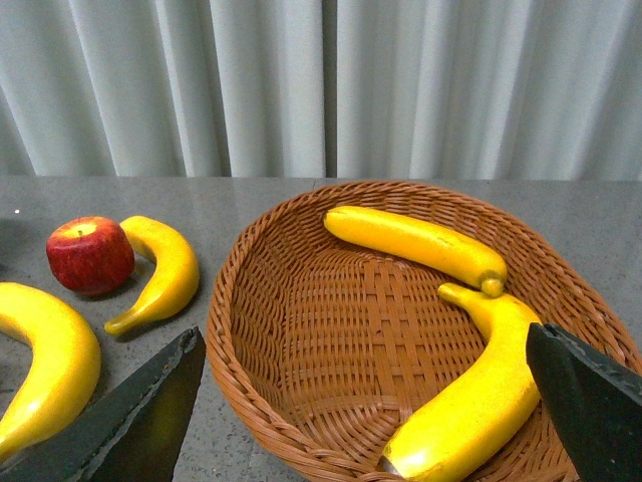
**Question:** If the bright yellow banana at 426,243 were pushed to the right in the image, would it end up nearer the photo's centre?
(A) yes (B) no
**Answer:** (B)

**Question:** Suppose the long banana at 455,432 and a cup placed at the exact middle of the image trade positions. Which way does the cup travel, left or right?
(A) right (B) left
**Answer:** (A)

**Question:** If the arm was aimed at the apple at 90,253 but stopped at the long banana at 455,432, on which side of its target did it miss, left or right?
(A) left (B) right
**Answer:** (B)

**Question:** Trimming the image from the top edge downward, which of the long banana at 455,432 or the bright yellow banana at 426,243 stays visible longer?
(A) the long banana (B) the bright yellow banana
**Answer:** (A)

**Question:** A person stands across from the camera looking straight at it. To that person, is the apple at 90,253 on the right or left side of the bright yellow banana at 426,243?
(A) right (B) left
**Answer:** (A)

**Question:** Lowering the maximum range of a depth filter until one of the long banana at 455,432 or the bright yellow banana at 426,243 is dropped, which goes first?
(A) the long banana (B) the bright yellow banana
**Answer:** (B)

